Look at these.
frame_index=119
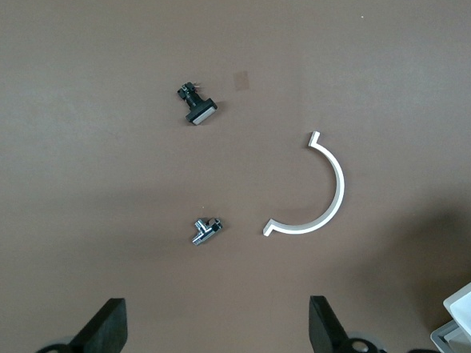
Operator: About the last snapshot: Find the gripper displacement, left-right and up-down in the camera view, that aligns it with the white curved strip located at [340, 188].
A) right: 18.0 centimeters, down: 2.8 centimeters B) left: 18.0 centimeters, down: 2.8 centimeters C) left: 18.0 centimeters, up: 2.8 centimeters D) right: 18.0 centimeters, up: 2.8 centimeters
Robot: D) right: 18.0 centimeters, up: 2.8 centimeters
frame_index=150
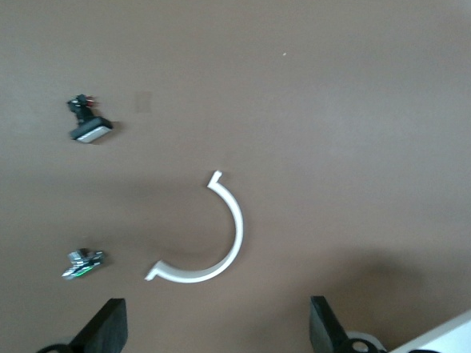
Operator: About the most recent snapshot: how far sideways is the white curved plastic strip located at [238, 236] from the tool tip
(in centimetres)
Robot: right: 0.9 centimeters
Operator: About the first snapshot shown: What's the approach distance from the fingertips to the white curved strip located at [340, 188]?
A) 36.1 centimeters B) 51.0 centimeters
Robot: A) 36.1 centimeters
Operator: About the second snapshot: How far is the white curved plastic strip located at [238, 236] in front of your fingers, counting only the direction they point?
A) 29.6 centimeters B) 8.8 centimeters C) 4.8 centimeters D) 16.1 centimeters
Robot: A) 29.6 centimeters
